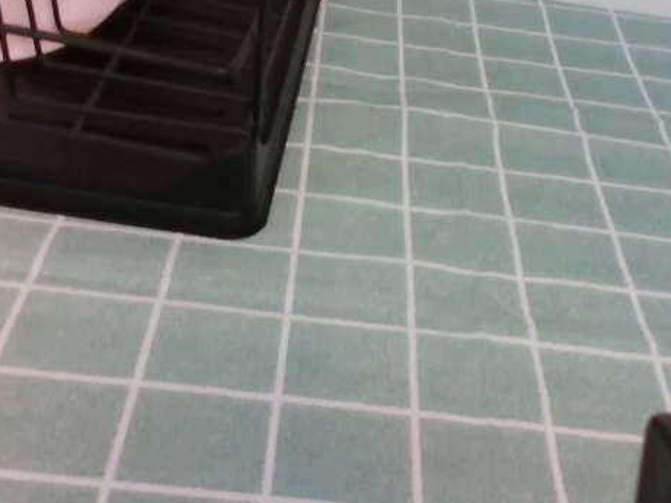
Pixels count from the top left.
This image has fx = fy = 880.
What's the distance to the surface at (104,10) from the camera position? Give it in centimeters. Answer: 37.1 cm.
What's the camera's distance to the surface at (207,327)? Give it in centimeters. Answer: Its depth is about 30.7 cm.
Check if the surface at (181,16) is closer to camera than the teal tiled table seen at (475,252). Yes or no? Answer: No
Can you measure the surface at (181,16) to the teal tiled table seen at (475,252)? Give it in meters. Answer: That's roughly 0.183 m.
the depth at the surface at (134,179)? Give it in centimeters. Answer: About 33.3 cm.
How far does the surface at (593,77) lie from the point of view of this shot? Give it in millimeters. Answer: The surface at (593,77) sits about 465 mm away.
